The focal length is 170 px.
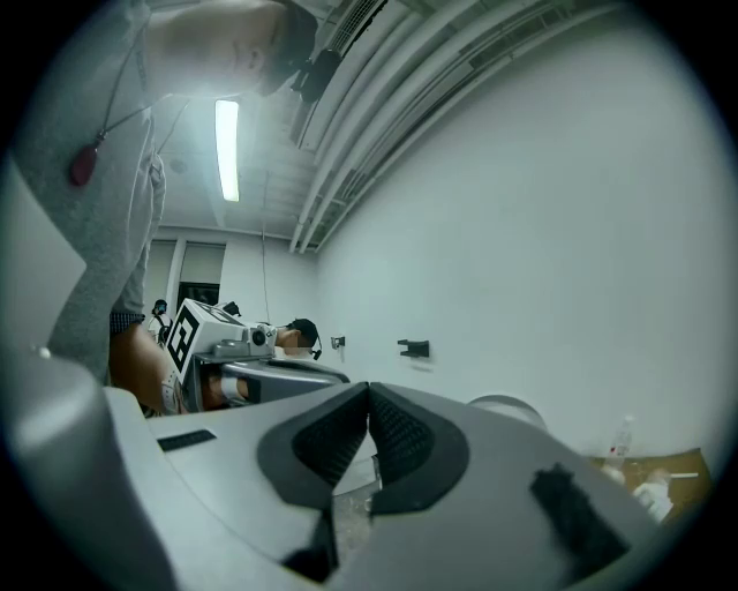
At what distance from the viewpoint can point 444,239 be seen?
0.871 m

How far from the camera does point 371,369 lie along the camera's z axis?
133.5 cm

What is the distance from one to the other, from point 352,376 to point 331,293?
1.015m

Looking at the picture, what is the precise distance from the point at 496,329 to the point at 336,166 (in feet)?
5.662

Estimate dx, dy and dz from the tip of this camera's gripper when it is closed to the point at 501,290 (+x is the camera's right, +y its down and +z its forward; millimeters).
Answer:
(546, -74, 521)

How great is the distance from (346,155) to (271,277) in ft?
6.320

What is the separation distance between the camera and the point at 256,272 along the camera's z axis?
2.248 metres

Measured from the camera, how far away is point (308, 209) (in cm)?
172.8

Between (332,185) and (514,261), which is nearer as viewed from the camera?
(514,261)

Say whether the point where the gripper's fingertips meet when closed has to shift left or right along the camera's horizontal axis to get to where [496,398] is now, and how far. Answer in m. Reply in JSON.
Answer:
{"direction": "right", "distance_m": 0.378}

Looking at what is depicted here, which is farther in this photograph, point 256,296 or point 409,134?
point 256,296

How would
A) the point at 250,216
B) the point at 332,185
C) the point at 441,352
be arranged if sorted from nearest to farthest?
the point at 441,352 → the point at 332,185 → the point at 250,216

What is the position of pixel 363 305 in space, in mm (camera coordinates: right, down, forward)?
(-67, 87, 1494)

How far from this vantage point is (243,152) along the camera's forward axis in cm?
115.9

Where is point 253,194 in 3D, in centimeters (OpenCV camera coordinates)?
(-145.0, -123.5, 171.5)

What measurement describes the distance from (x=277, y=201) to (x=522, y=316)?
2.599 m

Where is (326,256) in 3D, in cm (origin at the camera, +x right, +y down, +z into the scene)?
(-63.0, -54.3, 238.1)

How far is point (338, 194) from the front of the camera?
5.593 feet

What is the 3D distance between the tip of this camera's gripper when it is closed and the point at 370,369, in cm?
136.3

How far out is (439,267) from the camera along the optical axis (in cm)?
89.0

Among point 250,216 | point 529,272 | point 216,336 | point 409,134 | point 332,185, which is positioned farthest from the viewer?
point 250,216

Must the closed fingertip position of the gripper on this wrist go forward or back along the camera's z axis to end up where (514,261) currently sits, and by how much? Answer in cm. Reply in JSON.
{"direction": "forward", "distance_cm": 47.6}

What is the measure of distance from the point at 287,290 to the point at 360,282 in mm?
1414

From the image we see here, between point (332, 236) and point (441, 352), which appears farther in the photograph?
point (332, 236)

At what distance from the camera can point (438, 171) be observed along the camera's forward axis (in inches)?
35.35

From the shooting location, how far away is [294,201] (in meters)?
1.967

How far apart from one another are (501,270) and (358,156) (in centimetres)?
129.6
